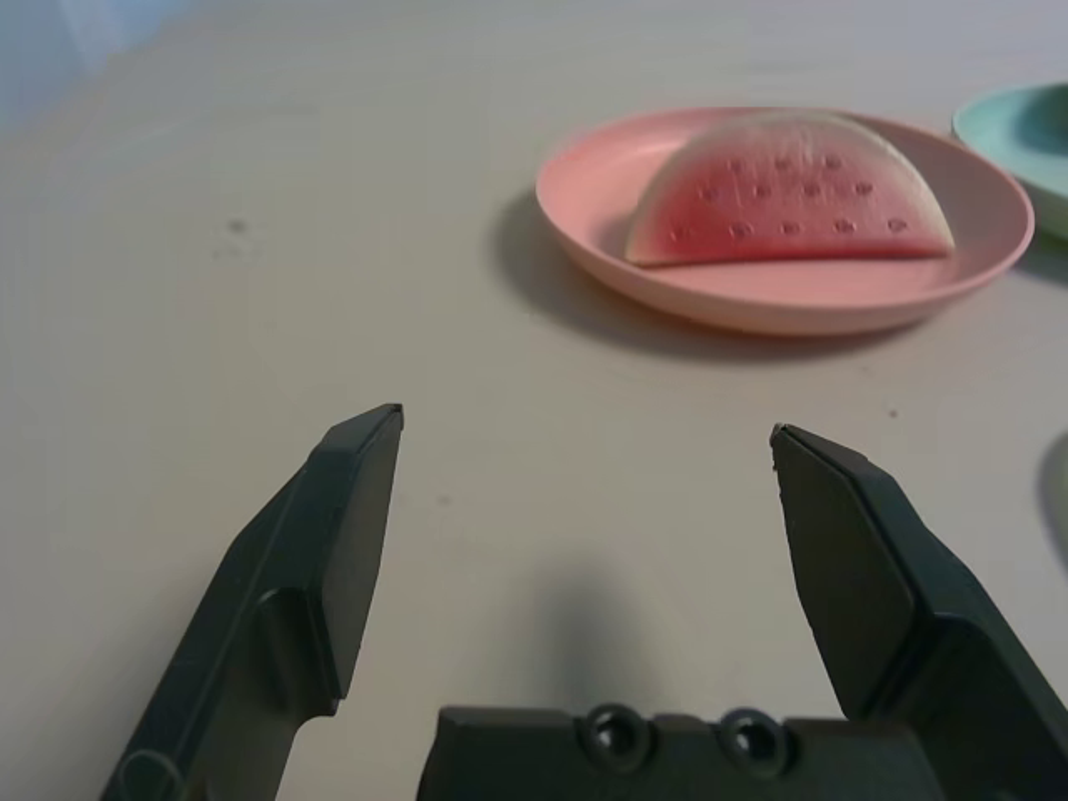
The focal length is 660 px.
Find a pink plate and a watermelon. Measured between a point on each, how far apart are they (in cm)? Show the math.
Pink plate: pixel (591, 184), depth ≈ 29.8 cm
Watermelon: pixel (780, 184), depth ≈ 26.0 cm
Difference in the image plane ≈ 7.3 cm
Depth difference = 29.8 − 26.0 = 3.8 cm
Total distance = √(difference in the image plane² + depth difference²) = √(7.3² + 3.8²) = 8.2 cm
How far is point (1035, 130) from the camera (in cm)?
31.8
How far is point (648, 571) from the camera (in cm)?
16.6
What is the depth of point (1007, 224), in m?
0.243
